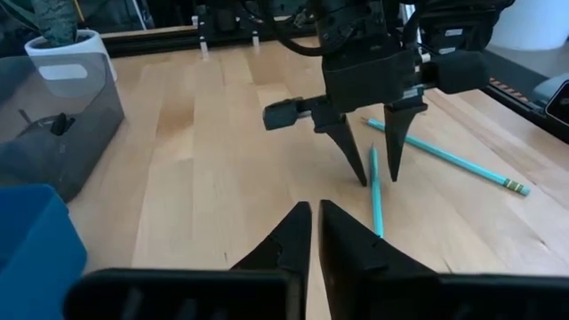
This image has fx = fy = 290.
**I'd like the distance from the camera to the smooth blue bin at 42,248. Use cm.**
17.9 cm from the camera.

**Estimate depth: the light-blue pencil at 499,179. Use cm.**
I'd estimate 28.0 cm.

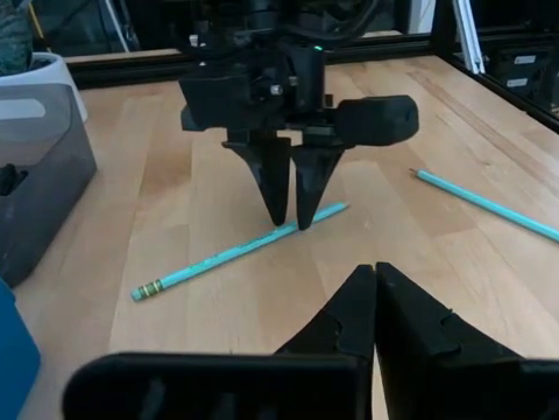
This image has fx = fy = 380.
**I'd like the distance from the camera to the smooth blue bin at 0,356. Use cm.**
18.8 cm from the camera.

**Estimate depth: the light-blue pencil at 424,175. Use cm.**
I'd estimate 36.9 cm.

